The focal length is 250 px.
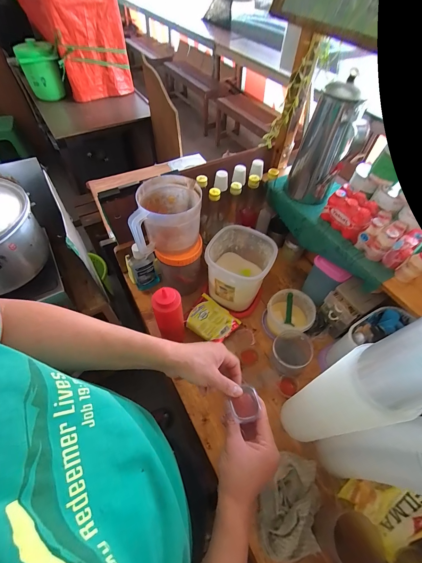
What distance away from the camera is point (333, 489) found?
1.693 ft

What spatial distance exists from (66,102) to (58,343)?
6.871ft

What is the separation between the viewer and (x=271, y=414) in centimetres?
60.6

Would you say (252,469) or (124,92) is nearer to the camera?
(252,469)

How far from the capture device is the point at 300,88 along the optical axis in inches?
24.20

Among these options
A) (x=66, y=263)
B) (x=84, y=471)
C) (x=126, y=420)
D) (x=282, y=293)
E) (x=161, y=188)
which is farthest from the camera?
(x=66, y=263)

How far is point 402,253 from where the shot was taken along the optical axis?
1.682ft

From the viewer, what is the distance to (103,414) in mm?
278

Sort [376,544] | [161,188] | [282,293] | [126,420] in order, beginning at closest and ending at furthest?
[126,420] < [376,544] < [161,188] < [282,293]

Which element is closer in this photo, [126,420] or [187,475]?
[126,420]

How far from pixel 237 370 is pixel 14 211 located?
0.71m

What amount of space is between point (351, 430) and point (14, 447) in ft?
1.45

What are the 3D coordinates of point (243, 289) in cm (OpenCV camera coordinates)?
(8.4, 2.1, 65.2)

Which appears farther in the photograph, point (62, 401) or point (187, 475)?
point (187, 475)

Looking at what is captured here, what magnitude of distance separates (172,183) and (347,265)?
18.35 inches

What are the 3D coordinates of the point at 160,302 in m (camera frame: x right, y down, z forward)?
(-0.106, 0.043, 0.524)

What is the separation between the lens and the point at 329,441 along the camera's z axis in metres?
0.51

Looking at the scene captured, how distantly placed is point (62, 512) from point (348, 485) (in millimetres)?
556

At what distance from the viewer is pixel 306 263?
0.85 m

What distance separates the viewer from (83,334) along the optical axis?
14.08 inches

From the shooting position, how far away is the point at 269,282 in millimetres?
814

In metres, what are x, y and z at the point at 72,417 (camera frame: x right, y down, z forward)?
(-0.135, 0.133, 0.247)

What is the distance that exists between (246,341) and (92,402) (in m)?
0.46
